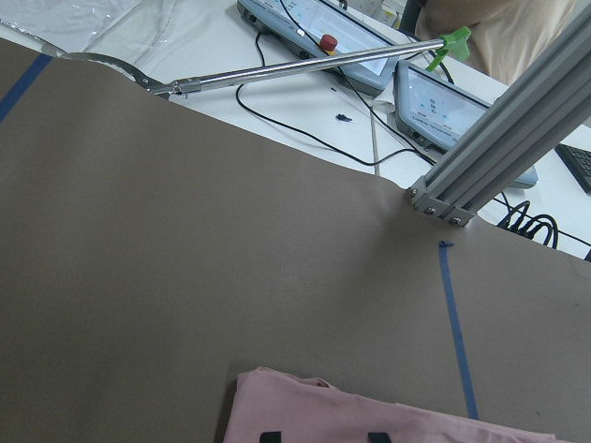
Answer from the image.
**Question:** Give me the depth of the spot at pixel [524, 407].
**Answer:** 0.361m.

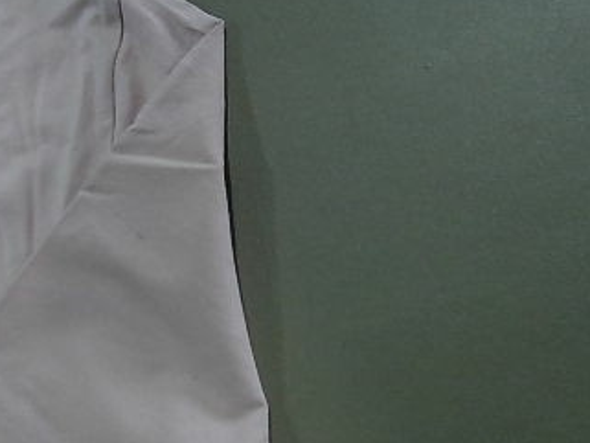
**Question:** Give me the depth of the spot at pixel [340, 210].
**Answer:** 0.304m.

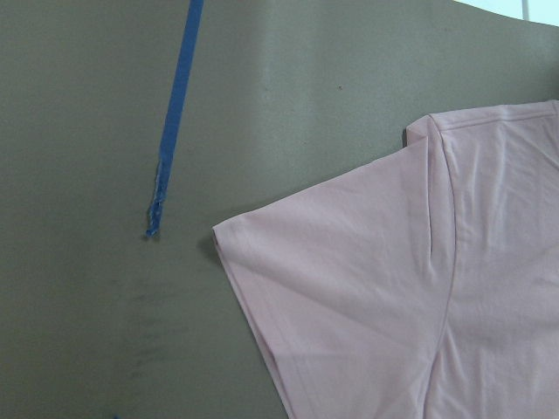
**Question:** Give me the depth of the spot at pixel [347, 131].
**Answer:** 0.316m.

